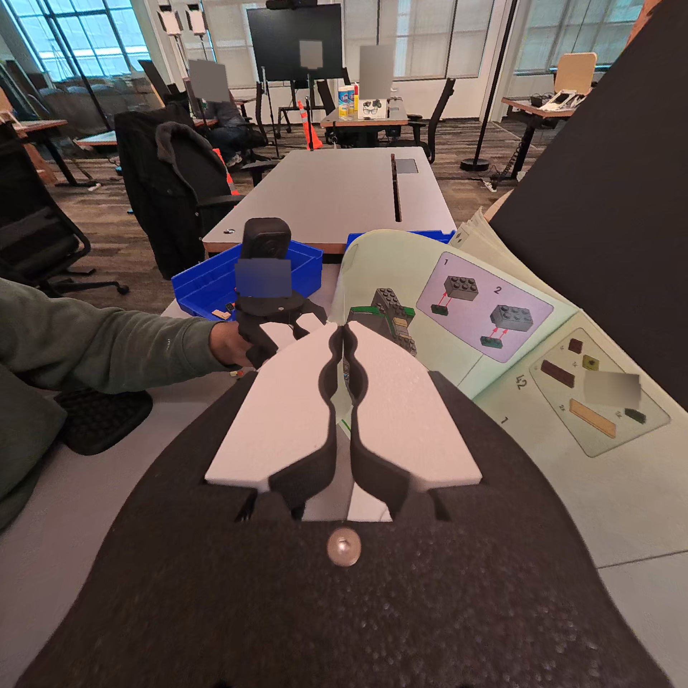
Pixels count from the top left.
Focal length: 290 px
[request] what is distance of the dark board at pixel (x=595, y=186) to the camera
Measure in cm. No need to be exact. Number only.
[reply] 16
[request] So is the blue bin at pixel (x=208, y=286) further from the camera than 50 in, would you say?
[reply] no
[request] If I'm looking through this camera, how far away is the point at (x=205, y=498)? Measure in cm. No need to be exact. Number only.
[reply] 6
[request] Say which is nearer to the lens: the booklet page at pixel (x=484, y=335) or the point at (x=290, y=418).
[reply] point at (x=290, y=418)
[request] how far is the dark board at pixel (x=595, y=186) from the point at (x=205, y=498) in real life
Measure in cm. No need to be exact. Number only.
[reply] 23
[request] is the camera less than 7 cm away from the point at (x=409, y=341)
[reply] no
